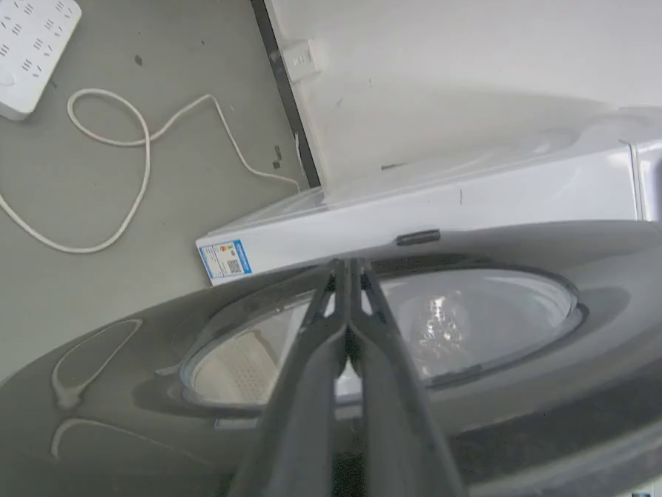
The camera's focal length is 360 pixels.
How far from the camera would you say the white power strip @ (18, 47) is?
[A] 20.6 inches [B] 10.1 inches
A
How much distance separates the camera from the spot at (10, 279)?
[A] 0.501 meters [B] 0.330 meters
A
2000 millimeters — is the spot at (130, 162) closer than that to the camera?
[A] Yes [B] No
A
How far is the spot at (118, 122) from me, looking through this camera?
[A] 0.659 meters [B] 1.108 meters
A
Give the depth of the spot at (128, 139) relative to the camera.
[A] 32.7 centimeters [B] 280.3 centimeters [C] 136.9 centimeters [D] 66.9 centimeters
D
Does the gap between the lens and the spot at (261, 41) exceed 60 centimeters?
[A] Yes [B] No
A
